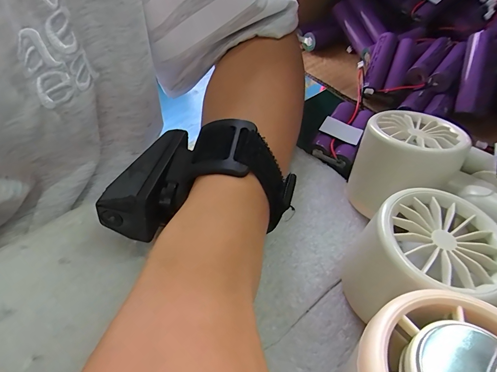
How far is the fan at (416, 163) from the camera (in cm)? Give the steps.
Opposite edges: (353, 163), (463, 162)
True size ~ 6.9 cm
Size in pixels = sqrt((463 - 353)**2 + (163 - 162)**2) = 110 px
Focal length ~ 310 px
Distance from the camera = focal length * true size / size in pixels = 310 * 6.9 / 110 = 19.4 cm
